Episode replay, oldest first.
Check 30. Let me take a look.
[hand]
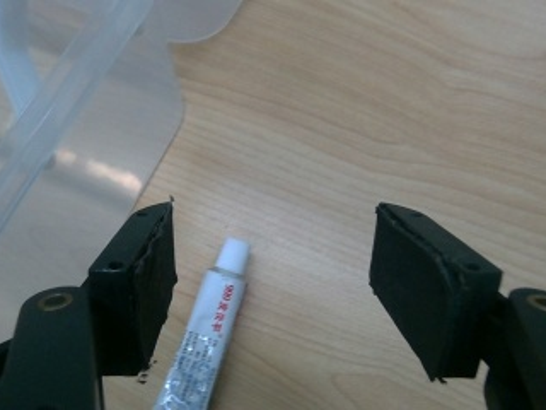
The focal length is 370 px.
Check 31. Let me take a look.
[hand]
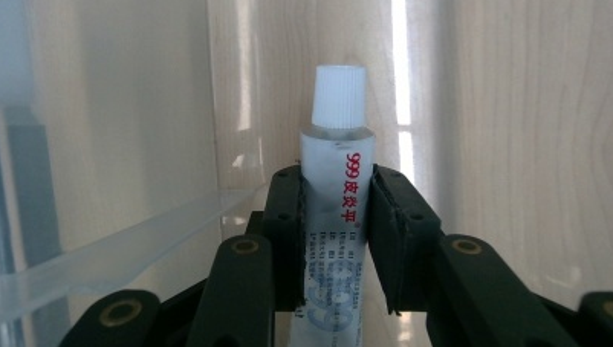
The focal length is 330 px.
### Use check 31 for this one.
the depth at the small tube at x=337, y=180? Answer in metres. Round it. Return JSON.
{"estimate_m": 0.09}

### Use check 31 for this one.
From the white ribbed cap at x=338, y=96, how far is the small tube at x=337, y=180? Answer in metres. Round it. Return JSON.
{"estimate_m": 0.02}

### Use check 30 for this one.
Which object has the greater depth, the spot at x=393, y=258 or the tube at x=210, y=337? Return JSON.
{"estimate": "tube at x=210, y=337"}

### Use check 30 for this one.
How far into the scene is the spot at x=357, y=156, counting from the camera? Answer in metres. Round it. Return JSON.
{"estimate_m": 0.22}

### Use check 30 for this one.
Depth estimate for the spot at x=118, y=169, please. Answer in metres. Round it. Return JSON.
{"estimate_m": 0.21}

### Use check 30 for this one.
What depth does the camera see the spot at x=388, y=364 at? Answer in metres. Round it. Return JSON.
{"estimate_m": 0.18}

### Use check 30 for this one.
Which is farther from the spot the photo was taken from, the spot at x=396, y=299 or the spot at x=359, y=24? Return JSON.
{"estimate": "spot at x=359, y=24"}

